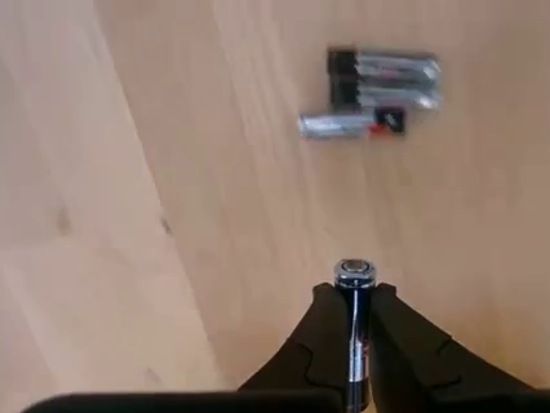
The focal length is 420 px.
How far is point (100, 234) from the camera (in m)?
0.20
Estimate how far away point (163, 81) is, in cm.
17.5
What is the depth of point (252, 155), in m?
0.18
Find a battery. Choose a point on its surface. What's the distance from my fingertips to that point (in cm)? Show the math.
Where the fingertips would meet: pixel (362, 309), depth ≈ 11.0 cm
Battery: pixel (369, 121), depth ≈ 16.8 cm
Ahead = object depth − fingertip depth = 16.8 − 11.0 = 5.8 cm
Right of the fingertips ≈ 0.8 cm
Down from the fingertips ≈ -6.5 cm
Total distance = √(ahead² + right² + down²) = √(5.8² + 0.8² + (-6.5)²) = 8.7 cm
